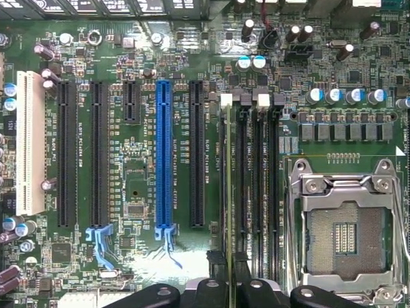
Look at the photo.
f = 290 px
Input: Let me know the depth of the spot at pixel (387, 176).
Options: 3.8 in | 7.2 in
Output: 7.2 in
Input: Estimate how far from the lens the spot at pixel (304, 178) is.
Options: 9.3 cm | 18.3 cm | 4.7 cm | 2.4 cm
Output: 18.3 cm
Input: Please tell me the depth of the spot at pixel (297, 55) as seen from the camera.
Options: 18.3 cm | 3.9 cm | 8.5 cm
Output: 18.3 cm
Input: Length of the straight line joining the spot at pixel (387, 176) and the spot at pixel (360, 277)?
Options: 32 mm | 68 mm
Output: 68 mm
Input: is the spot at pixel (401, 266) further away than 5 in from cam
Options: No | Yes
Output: Yes
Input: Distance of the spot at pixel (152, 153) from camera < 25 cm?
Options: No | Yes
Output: Yes
